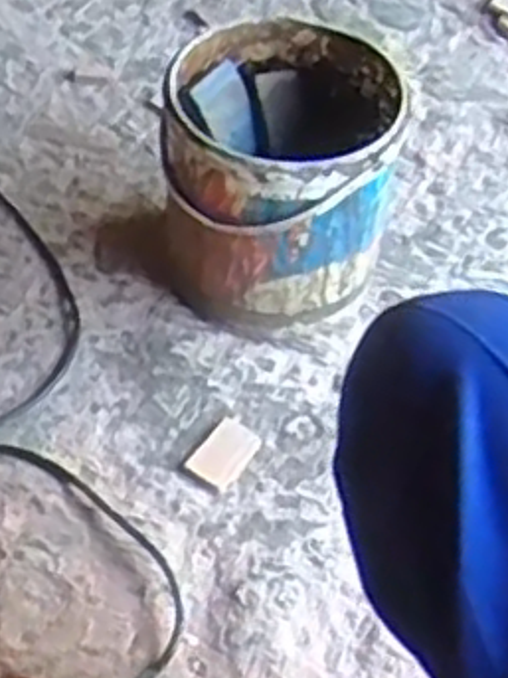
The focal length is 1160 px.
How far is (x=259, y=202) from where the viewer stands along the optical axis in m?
0.82

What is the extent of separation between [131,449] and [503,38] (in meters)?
0.63

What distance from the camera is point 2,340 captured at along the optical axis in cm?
93.2

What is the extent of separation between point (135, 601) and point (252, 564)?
0.09m

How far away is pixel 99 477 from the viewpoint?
859 millimetres

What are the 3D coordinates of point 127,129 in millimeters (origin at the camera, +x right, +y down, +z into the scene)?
(-120, -199, 1092)

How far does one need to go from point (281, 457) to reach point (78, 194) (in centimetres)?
32.4

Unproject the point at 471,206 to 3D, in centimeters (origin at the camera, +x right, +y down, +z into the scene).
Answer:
(19.7, -12.1, 106.6)

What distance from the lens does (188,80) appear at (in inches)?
36.27

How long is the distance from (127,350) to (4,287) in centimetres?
12.5

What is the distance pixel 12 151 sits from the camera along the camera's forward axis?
1.06 metres

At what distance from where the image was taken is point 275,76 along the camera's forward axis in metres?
0.92

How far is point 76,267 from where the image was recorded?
3.228 feet

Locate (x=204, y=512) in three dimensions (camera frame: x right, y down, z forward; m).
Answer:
(-0.036, 0.126, 0.846)

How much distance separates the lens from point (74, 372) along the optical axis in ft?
3.00

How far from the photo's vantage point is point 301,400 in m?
0.91
